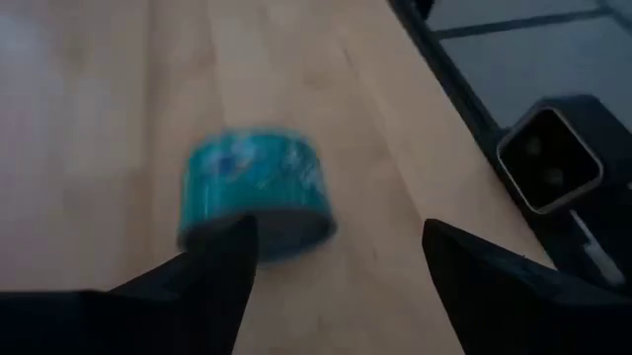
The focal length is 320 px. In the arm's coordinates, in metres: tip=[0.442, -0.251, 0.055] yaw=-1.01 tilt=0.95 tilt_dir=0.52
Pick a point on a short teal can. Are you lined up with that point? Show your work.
Short teal can: at (253, 176)
Where the gripper would land if lowered straight down: (335, 282)
Offset right in the image: about -0.032 m
Offset up in the image: about 0.018 m
Image right, in the arm's axes = (cos(yaw), sin(yaw)) = (cos(-1.01), sin(-1.01)) = (0.532, -0.847)
Image up, in the arm's axes = (-sin(yaw), cos(yaw)) = (0.847, 0.532)
Move = offset right * image right + offset up * image up = -0.032 * (0.532, -0.847) + 0.018 * (0.847, 0.532) = (-0.002, 0.037) m
Target = tip + move = (0.442, -0.251) + (-0.002, 0.037) = (0.440, -0.214) m
Distance to move = sqrt((-0.002)^2 + 0.037^2) = 0.037 m
Lined up (within 0.02 m)? 0.037 >= 0.02, so no
